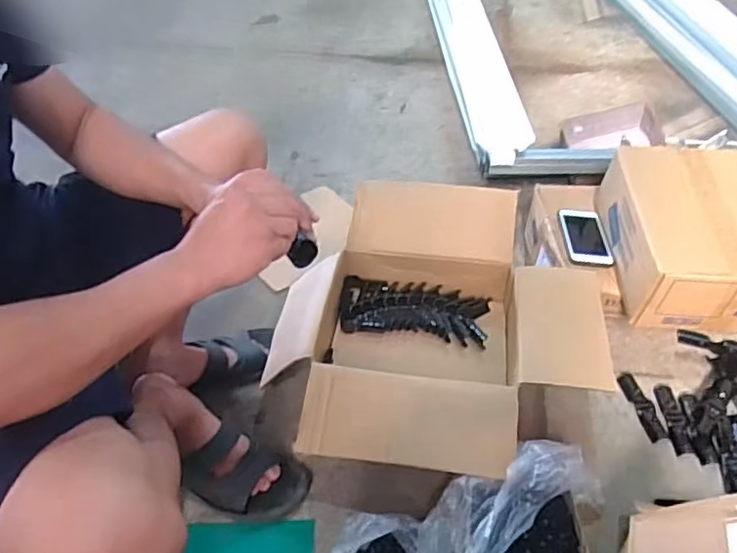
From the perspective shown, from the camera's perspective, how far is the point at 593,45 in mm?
2143

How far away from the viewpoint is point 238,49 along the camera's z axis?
2183 millimetres

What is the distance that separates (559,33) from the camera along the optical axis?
7.298 feet

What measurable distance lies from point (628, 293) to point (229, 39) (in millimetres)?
1802

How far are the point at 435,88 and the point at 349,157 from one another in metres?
0.447

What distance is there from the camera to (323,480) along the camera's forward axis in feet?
2.972

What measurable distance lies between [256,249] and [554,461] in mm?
478

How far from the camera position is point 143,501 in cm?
49.6

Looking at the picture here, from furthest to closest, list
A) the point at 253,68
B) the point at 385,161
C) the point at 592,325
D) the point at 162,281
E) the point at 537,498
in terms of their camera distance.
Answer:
the point at 253,68, the point at 385,161, the point at 592,325, the point at 537,498, the point at 162,281

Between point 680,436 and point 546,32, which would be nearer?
point 680,436

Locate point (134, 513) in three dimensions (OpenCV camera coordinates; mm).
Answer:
(-190, 193, 488)

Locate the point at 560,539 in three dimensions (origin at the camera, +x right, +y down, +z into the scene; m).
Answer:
(0.248, 0.340, 0.774)

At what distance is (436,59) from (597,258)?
3.849ft

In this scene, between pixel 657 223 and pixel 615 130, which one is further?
pixel 615 130

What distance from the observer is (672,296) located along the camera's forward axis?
0.934 m

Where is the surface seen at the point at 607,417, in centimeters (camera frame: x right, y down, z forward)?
(39.1, 23.1, 98.1)

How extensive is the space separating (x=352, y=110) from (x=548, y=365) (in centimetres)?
114.6

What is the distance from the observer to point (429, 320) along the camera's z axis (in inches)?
41.32

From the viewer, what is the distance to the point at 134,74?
2.072m

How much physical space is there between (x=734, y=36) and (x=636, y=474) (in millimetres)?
1477

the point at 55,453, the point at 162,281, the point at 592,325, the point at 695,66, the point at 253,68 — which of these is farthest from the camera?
the point at 253,68
